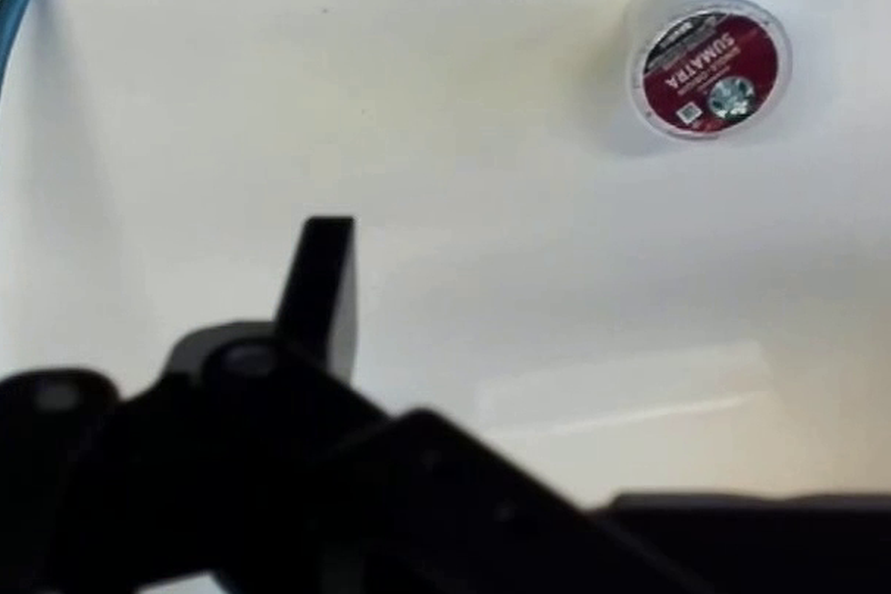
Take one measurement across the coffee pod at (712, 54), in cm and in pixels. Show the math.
Real size ~ 4.7 cm
Edge pixels: (629, 57), (788, 53)
Size in pixels = sqrt((788 - 629)**2 + (57 - 53)**2) = 159 px
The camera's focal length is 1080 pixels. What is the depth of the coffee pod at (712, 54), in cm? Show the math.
Distance from the camera = focal length * real size / size in pixels = 1080 * 4.7 / 159 = 31.9 cm
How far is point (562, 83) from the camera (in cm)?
37.7
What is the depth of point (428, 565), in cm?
8.2
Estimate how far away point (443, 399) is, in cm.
44.6
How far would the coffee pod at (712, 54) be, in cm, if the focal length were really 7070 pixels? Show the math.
Distance from the camera = focal length * real size / size in pixels = 7070 * 4.7 / 159 = 209.0 cm
